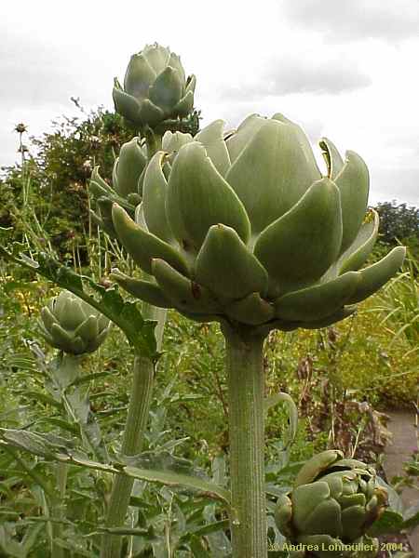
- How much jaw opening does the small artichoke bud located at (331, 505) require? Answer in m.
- roughly 0.055 meters
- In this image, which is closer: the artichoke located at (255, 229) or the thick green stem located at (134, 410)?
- the artichoke
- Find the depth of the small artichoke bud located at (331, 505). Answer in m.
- roughly 0.462 meters
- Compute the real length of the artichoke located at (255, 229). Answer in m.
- roughly 0.131 meters
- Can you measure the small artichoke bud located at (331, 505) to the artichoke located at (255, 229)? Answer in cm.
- roughly 14.2 centimeters
